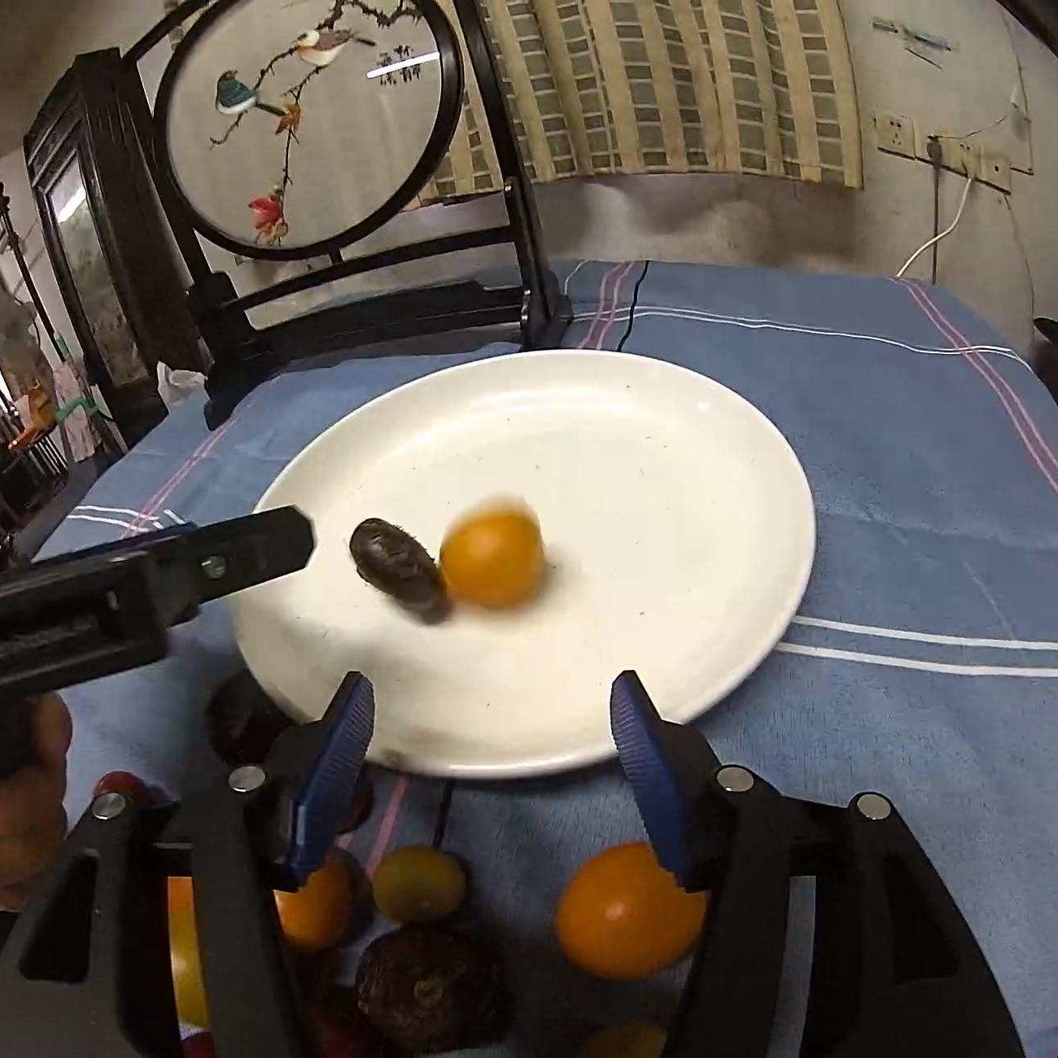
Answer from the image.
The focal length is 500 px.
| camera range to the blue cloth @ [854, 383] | 26.4 cm |
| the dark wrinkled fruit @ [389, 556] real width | 2.2 cm |
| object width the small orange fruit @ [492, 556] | 3.9 cm |
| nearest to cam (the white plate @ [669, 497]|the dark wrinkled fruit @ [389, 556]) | the dark wrinkled fruit |
